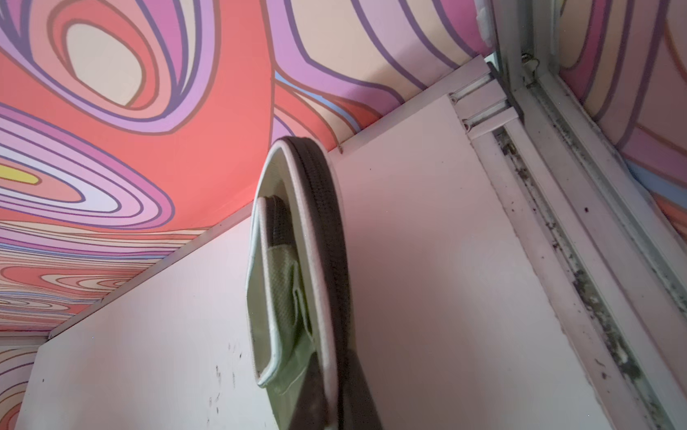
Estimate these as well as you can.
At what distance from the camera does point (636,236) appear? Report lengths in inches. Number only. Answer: 7.0
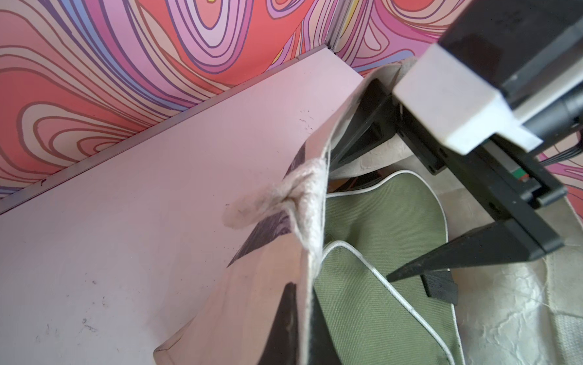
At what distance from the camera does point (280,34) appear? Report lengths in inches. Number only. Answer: 22.7
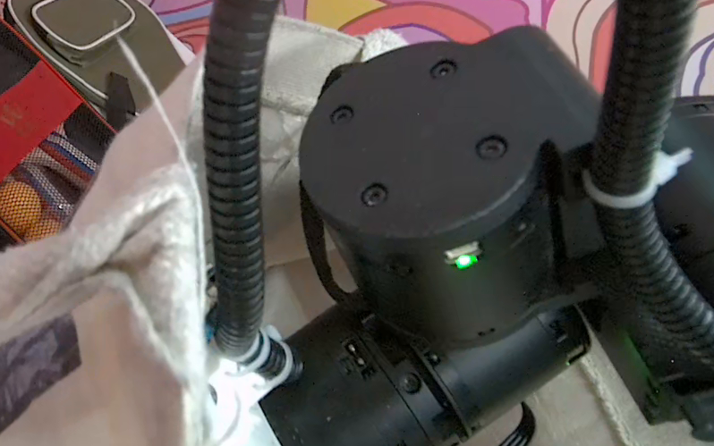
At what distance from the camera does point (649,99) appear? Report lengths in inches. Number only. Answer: 4.4
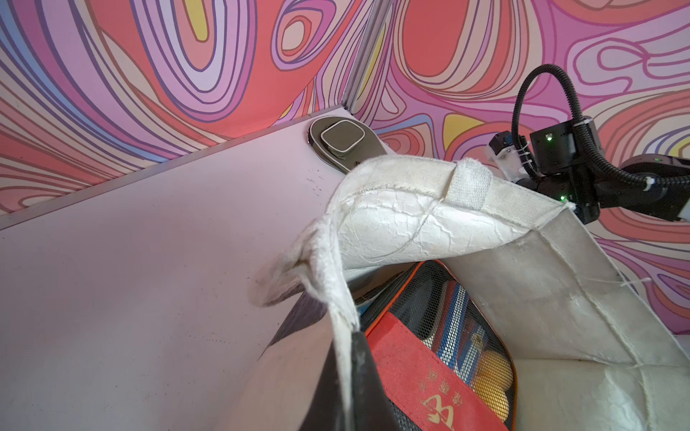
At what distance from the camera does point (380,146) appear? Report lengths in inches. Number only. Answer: 26.6
